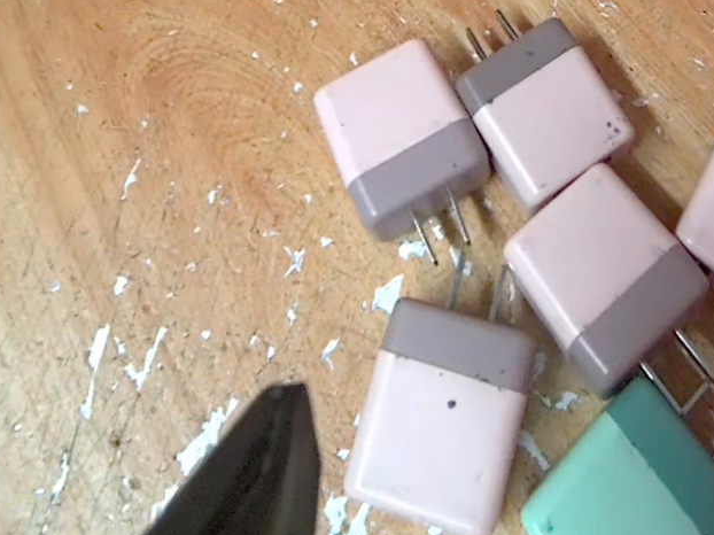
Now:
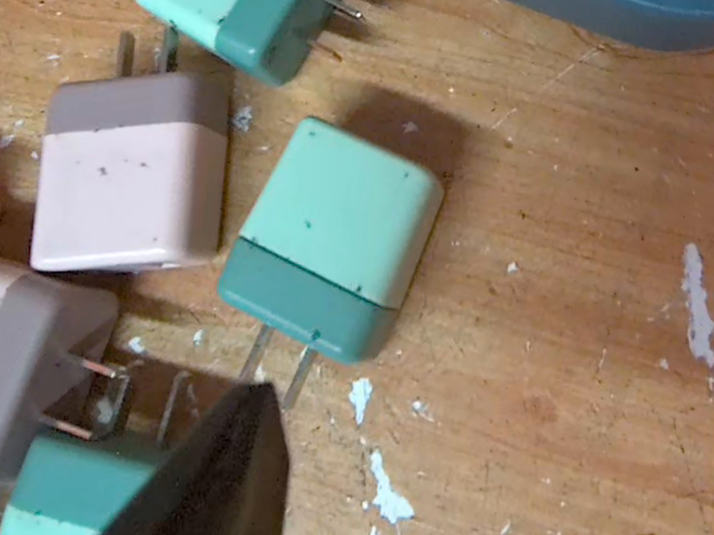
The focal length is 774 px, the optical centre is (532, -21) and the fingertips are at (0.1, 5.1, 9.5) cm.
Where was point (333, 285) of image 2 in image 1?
out of view
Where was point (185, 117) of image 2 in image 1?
out of view
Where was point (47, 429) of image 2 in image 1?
[644, 372]
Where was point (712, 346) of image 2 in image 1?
out of view
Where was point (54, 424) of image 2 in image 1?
[644, 374]
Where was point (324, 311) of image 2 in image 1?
out of view
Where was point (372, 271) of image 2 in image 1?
out of view
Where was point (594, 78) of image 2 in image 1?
out of view
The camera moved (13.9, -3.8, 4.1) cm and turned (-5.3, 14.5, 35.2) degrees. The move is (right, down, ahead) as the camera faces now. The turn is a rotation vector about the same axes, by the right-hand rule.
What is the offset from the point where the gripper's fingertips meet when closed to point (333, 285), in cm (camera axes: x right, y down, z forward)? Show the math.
Same point in image 1: out of view, so can't triangulate
Depth by eye ~ 18.7 cm
Right of the camera ~ -4.8 cm
Down from the camera ~ 6.9 cm
Offset = (right, down, depth) - fingertips = (-4.8, 6.9, 18.7) - (0.1, 5.1, 9.5) = (-4.9, 1.8, 9.2) cm
Is that point where the fingertips would close? no
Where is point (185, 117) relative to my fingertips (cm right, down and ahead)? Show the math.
Same point in image 1: out of view, so can't triangulate
Depth by eye ~ 20.4 cm
Right of the camera ~ -9.1 cm
Down from the camera ~ 3.4 cm
Offset = (right, down, depth) - fingertips = (-9.1, 3.4, 20.4) - (0.1, 5.1, 9.5) = (-9.2, -1.7, 10.9) cm
Is that point where the fingertips would close? no
